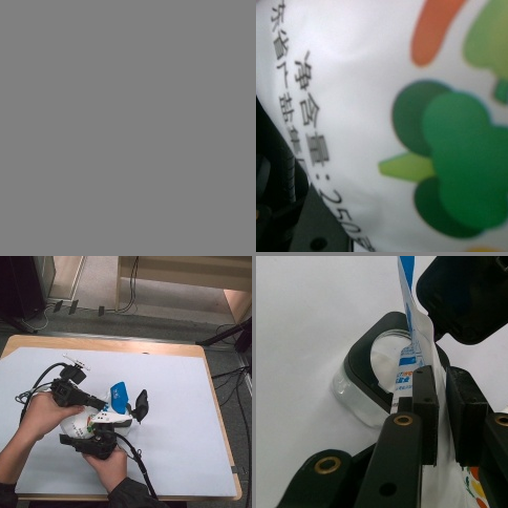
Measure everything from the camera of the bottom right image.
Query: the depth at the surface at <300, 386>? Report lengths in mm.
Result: 228 mm
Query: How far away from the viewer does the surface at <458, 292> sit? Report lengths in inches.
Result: 6.7 in
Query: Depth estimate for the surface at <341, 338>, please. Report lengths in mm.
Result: 256 mm
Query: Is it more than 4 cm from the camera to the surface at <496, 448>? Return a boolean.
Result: true
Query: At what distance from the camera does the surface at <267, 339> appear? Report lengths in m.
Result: 0.230 m
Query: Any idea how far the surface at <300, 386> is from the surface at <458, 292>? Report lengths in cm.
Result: 16.4 cm
